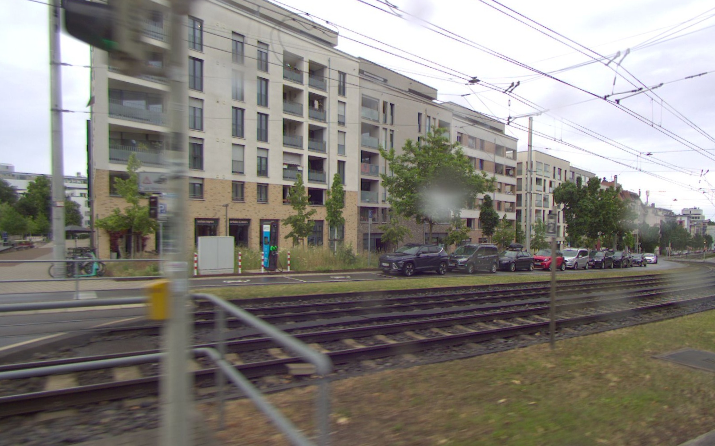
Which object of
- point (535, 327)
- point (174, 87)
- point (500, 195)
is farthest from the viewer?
point (500, 195)

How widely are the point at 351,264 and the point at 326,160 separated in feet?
71.5

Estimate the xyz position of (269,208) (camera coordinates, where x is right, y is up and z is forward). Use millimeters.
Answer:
(-7687, 1192, 38435)

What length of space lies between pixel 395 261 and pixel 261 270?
6.63m

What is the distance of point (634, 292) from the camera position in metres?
13.7

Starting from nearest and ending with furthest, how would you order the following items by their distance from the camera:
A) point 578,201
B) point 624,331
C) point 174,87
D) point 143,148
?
point 174,87 → point 624,331 → point 143,148 → point 578,201

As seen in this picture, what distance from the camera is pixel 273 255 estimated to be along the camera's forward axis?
818 inches

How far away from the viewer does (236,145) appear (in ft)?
119

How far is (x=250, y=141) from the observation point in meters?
37.1

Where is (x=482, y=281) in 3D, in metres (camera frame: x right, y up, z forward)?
(4.55, -2.06, 15.79)

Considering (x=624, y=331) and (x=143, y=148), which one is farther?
(x=143, y=148)

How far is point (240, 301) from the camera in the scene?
10511 millimetres

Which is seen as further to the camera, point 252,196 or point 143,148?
point 252,196

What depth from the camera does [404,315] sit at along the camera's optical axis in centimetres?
905

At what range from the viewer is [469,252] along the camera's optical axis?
25.7 metres

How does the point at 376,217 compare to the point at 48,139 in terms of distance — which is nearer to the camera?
the point at 48,139

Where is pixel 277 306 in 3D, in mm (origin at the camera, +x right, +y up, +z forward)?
(-1841, -1877, 10132)

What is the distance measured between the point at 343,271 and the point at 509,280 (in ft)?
28.1

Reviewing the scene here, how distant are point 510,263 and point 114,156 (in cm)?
2733

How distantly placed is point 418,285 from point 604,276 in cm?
1315

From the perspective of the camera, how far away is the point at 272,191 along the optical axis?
38.7m

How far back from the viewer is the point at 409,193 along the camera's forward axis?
26105 mm

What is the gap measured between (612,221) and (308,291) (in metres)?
51.1
